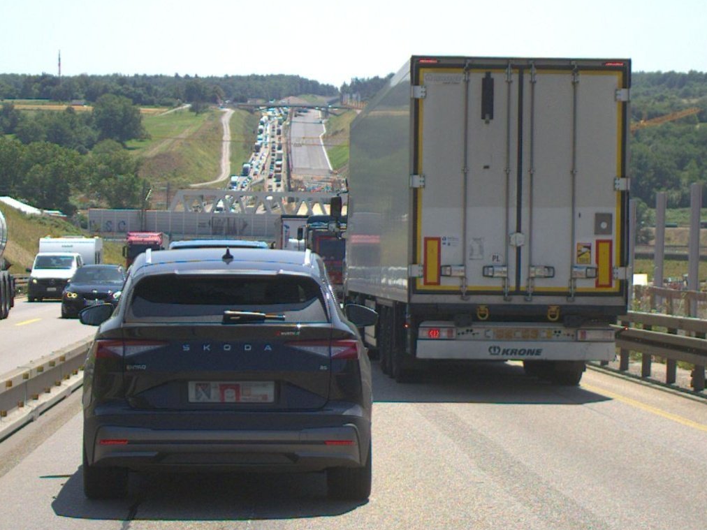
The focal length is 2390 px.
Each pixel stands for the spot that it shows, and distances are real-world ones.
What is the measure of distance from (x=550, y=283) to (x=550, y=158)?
1438mm

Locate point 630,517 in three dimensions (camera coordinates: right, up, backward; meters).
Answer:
(1.70, -1.54, -14.75)

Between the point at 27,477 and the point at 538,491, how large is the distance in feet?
11.9

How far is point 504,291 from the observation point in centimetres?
2784

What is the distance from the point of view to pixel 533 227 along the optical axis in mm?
27858

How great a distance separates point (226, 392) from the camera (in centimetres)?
1394

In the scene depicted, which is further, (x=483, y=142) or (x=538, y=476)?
(x=483, y=142)

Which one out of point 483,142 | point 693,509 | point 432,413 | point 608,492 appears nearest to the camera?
point 693,509

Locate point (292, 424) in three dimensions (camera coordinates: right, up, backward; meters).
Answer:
(-0.36, -0.92, -13.89)

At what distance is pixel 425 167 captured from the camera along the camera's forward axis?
1123 inches

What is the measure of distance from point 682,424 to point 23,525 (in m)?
11.4

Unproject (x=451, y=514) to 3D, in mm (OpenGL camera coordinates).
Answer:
(601, -1523, -14663)

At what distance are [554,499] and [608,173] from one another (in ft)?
40.9

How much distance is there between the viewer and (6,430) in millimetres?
19047

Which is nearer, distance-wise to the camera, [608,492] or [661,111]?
[608,492]

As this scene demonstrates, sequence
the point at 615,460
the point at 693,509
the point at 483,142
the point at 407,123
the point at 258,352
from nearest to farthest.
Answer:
the point at 258,352 < the point at 693,509 < the point at 615,460 < the point at 483,142 < the point at 407,123

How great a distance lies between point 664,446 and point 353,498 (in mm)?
6431

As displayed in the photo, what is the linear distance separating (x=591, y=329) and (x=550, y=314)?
22.3 inches

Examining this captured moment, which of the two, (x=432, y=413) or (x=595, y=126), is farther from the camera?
(x=595, y=126)

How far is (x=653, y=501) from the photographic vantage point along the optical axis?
1582 cm

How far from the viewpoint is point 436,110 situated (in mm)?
27624

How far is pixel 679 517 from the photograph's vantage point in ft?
48.5

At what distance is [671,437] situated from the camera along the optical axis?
2169cm
